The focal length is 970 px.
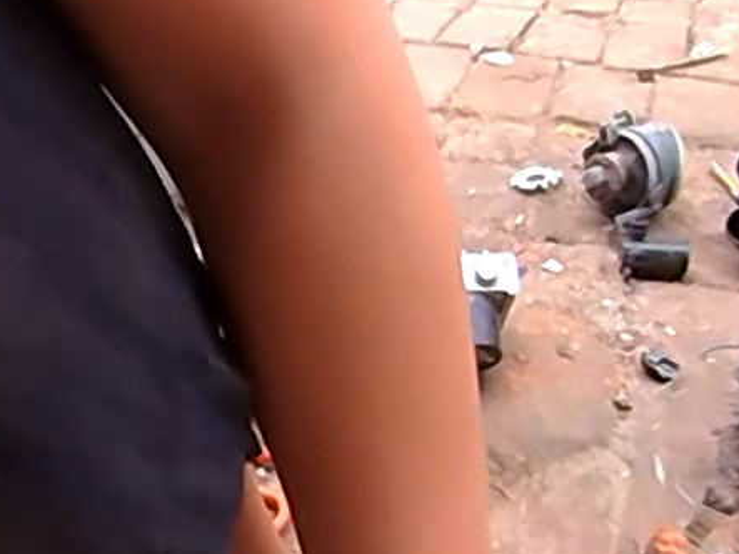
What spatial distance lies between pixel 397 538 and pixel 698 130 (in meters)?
1.05

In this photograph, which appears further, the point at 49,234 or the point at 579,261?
the point at 579,261

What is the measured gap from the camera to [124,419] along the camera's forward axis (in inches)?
8.58

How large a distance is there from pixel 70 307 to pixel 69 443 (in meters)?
0.03

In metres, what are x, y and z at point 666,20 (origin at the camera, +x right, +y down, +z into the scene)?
(0.473, -0.407, 1.583)

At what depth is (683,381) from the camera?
2.455 ft

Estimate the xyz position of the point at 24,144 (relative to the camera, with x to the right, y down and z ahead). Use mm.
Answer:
(-72, -27, 201)

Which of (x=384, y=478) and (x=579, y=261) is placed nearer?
(x=384, y=478)

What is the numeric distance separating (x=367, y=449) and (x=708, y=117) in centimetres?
107.2

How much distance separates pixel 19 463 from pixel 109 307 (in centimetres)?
3.9

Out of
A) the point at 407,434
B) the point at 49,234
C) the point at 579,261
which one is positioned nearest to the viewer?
the point at 49,234

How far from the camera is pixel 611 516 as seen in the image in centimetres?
63.8

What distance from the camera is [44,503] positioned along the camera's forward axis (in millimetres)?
206

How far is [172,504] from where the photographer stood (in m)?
0.23

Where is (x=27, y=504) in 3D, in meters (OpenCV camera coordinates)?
(-0.073, 0.049, 0.204)

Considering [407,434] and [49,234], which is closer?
[49,234]

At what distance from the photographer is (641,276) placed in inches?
35.34

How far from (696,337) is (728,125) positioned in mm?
470

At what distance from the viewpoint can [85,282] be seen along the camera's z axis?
0.21 metres

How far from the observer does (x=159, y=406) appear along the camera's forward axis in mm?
227

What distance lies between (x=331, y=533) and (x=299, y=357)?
52 millimetres

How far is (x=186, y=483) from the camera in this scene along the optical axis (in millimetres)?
232

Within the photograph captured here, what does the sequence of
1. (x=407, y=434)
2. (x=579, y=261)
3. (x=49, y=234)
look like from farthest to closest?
(x=579, y=261)
(x=407, y=434)
(x=49, y=234)
